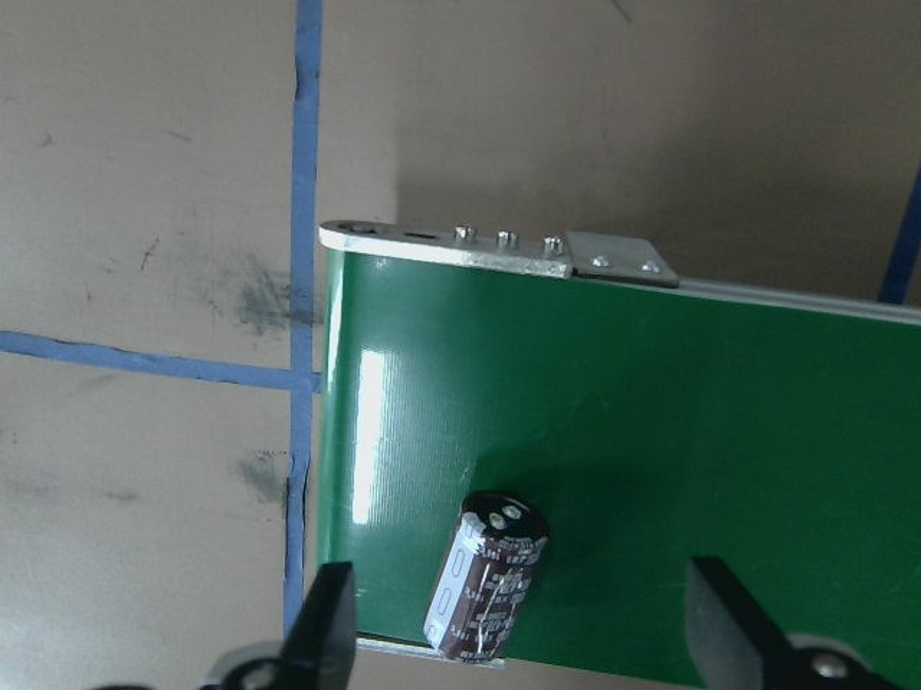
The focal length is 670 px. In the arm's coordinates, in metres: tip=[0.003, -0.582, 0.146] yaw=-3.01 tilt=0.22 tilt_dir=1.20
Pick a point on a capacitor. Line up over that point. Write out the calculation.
Capacitor: at (500, 532)
Going straight down, the gripper lands at: (522, 455)
Offset right in the image ~ -0.007 m
Offset up in the image ~ -0.019 m
Image right, in the arm's axes = (cos(yaw), sin(yaw)) = (cos(-3.01), sin(-3.01)) = (-0.991, -0.131)
Image up, in the arm's axes = (-sin(yaw), cos(yaw)) = (0.131, -0.991)
Move = offset right * image right + offset up * image up = -0.007 * (-0.991, -0.131) + (-0.019) * (0.131, -0.991) = (0.004, 0.020) m
New position = tip + move = (0.003, -0.582) + (0.004, 0.020) = (0.007, -0.562) m
Length of the move = sqrt(0.004**2 + 0.020**2) = 0.02040 m
Lined up before moving (within 0.02 m)? 0.02040 >= 0.02, so no
